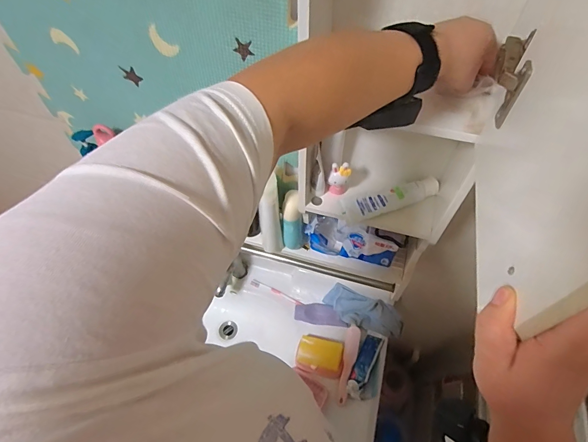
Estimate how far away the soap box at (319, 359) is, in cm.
92.4
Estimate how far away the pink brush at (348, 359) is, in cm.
89.4
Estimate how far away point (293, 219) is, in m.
0.674
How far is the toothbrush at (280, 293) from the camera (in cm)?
106.3
